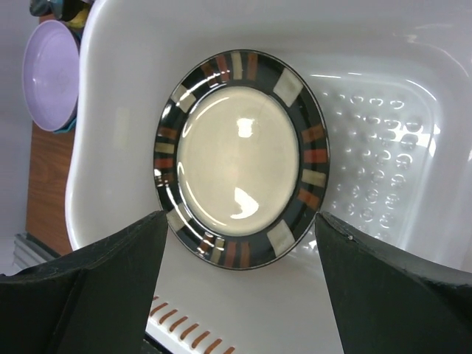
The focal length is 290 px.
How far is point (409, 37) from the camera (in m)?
0.213
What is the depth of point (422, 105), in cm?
25.0
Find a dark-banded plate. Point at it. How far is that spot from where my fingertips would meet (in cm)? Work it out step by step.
Where the fingertips would meet: at (239, 216), depth: about 14.9 cm
Dark-banded plate: at (241, 155), depth: about 30.7 cm
Forward = object depth - fingertip depth = 30.7 - 14.9 = 15.8 cm
Right of the fingertips: about 0.1 cm
Down from the fingertips: about -4.6 cm
Straight-line distance = sqrt(forward^2 + right^2 + down^2) = sqrt(15.8^2 + 0.1^2 + (-4.6)^2) = 16.5 cm
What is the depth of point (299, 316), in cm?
25.3
